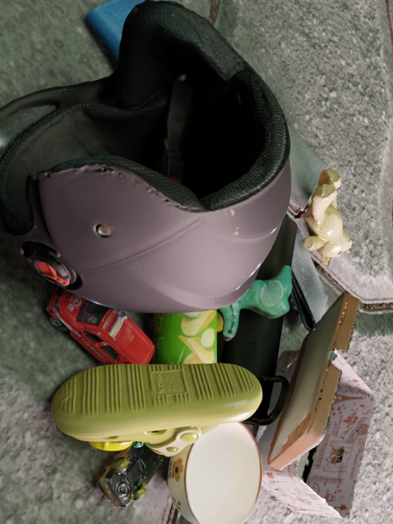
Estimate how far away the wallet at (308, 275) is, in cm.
89.7
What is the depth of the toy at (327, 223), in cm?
90.5
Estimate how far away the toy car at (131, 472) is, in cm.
65.1
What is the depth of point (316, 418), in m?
0.720
